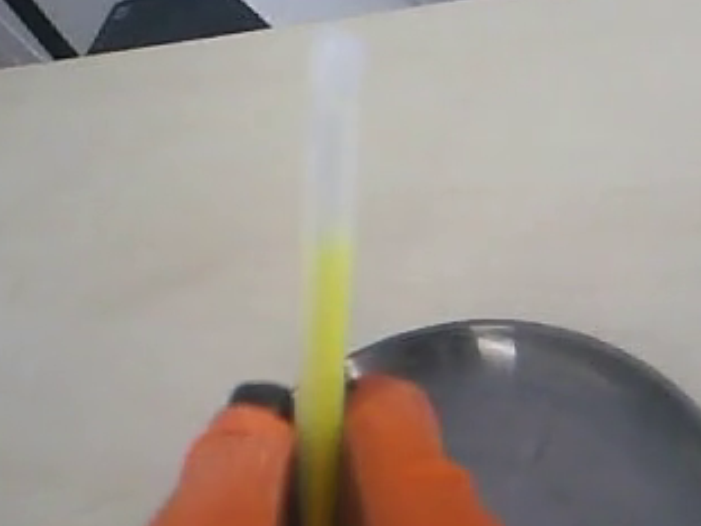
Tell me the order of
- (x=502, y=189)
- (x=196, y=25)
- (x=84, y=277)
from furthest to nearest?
1. (x=196, y=25)
2. (x=84, y=277)
3. (x=502, y=189)

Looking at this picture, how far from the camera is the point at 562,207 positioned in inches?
19.74

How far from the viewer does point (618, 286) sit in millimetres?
460

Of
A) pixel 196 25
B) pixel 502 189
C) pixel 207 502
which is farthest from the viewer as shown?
pixel 196 25

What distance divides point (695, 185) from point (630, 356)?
0.091m

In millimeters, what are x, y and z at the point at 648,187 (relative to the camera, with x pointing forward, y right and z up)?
(483, 129, 33)

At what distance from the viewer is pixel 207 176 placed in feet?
2.162

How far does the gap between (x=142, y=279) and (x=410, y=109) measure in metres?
0.180

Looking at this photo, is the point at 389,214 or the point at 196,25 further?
the point at 196,25

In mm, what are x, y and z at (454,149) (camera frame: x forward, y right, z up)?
(562, 53, 58)

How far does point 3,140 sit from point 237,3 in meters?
0.469

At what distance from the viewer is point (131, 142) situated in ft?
2.389

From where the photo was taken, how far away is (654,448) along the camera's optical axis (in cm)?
40.0

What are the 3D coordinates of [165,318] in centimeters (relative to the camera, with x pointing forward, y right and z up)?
(59.9, -10.0, -2.9)

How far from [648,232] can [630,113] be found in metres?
0.073

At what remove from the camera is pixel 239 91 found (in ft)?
2.299

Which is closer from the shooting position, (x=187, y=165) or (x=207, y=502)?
(x=207, y=502)

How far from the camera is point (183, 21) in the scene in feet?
4.189

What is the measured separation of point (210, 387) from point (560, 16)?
10.41 inches

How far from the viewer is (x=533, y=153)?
531 mm

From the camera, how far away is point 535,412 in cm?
43.8

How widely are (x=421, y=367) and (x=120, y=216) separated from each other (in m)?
0.279

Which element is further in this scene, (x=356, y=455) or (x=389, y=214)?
(x=389, y=214)
